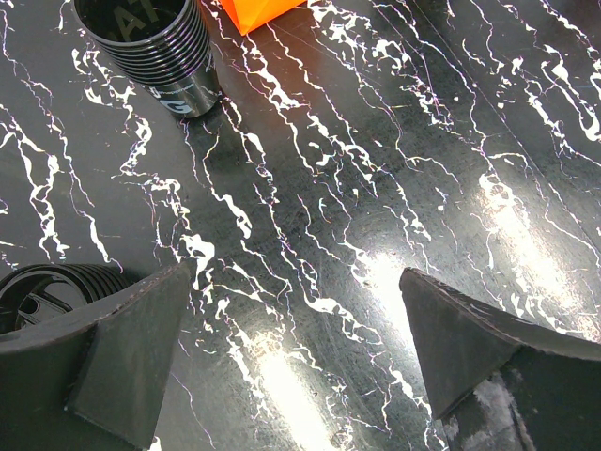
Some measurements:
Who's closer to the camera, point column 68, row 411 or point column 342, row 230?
Point column 68, row 411

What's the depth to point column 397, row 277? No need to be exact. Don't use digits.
Three hundred seventy-three millimetres

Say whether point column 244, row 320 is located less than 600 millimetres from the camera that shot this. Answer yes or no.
Yes

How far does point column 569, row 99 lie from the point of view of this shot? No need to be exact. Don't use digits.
Four hundred millimetres

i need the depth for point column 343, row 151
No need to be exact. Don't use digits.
Three hundred ninety-six millimetres

